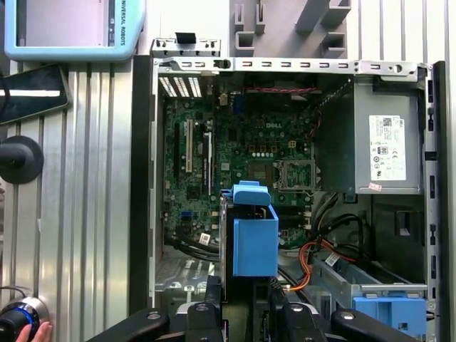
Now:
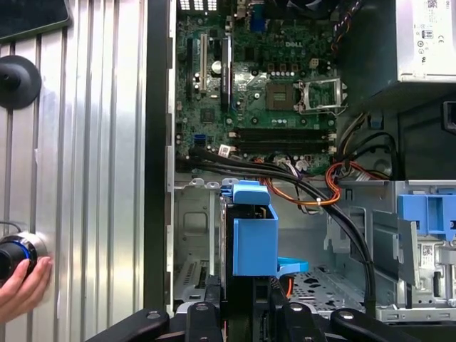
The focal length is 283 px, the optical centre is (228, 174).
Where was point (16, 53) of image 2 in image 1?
[21, 133]
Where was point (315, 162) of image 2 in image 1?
[292, 236]
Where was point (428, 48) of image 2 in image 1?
[383, 163]
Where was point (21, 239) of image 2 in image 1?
[25, 304]
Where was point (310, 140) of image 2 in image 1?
[287, 216]
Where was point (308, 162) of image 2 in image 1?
[285, 236]
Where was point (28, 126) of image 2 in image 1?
[32, 199]
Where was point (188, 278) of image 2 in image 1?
out of view
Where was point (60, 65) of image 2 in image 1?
[61, 144]
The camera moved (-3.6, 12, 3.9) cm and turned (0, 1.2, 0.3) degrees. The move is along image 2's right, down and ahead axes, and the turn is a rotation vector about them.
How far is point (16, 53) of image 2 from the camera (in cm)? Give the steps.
In image 1: (21, 133)
Lens distortion: small
Corrected for the turn = (21, 133) rotated by (0, -1.2, -0.3) degrees = (12, 133)
Parallax in y = 133 - 53 = 80 px
Pixels from centre = 133 - 174 = -41 px
Depth = (focal length × move down - pixels from centre × move ahead) / parallax = (283 × 12 - (-41) × 3.9) / 80 = (3396 - (-159.9)) / 80 = 3555.9 / 80 = 44.4 cm
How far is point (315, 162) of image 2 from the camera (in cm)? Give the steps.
In image 1: (292, 236)
Lens distortion: small
Corrected for the turn = (292, 236) rotated by (0, -1.2, -0.3) degrees = (286, 235)
Parallax in y = 235 - 162 = 73 px
Pixels from centre = 235 - 174 = 61 px
Depth = (focal length × move down - pixels from centre × move ahead) / parallax = (283 × 12 - 61 × 3.9) / 73 = (3396 - 237.9) / 73 = 3158.1 / 73 = 43.3 cm
